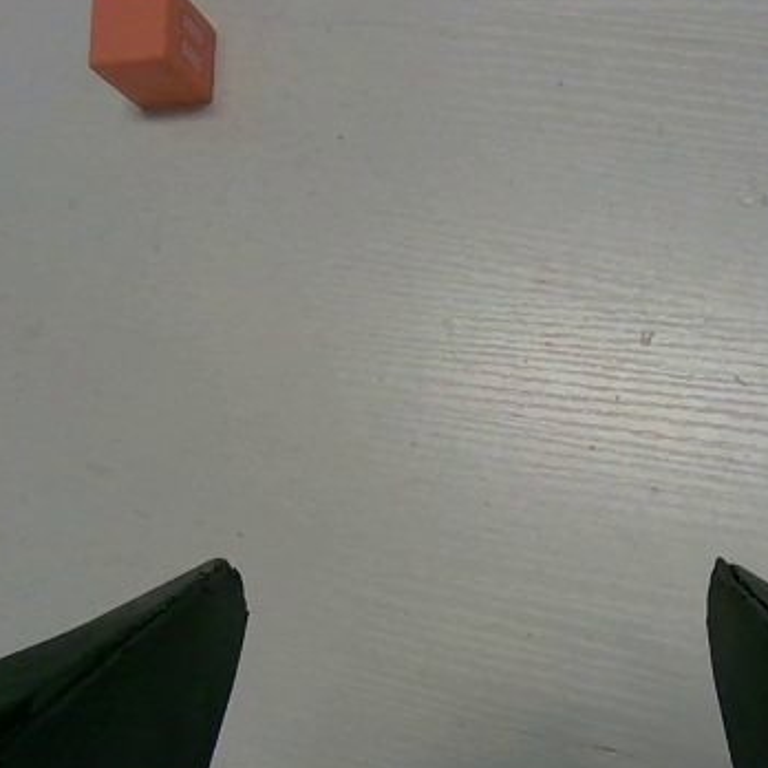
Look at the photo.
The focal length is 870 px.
Input: In the camera's view, shifting the gripper which way, left or right, would narrow the sideways gap to the orange cube at (148, 43)?
[a] right
[b] left
Output: b
Input: To move the orange cube at (148, 43) off the picture by the shortest route, should it be slid right or left?
[a] right
[b] left
Output: b
